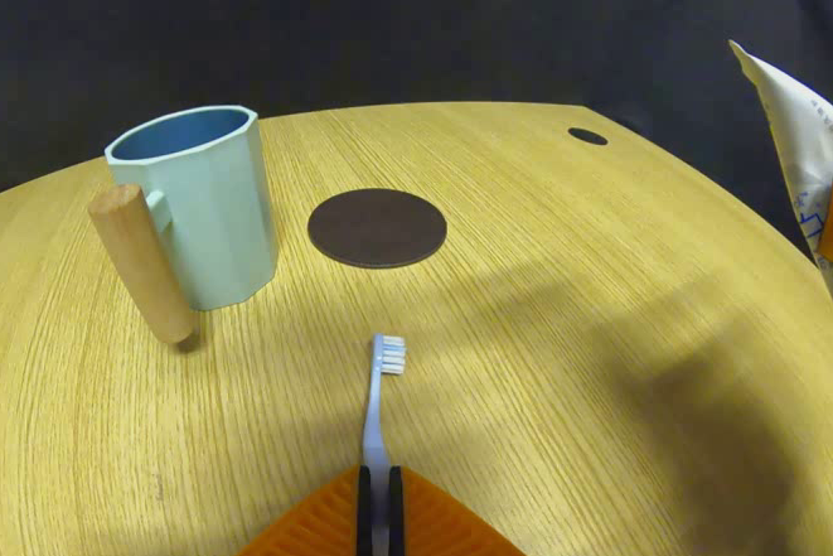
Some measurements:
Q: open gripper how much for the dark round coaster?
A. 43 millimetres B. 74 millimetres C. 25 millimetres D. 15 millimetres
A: B. 74 millimetres
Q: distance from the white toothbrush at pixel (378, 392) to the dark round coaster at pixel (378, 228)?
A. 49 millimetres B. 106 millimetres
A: B. 106 millimetres
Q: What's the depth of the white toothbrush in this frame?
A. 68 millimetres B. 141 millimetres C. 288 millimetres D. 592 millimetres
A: B. 141 millimetres
